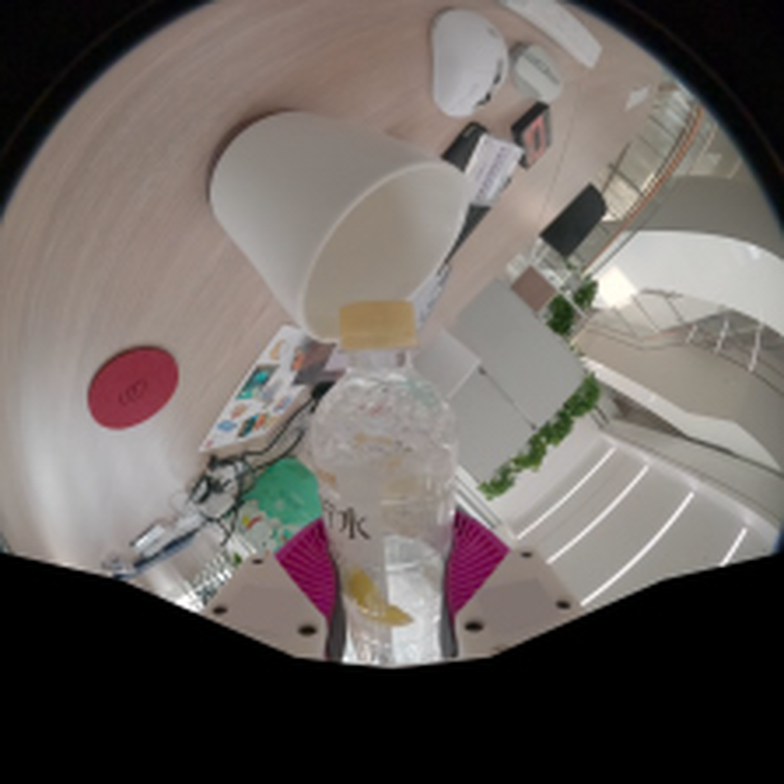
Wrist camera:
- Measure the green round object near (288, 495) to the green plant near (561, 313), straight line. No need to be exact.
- Around 122 in.
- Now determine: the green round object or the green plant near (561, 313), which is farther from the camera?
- the green plant
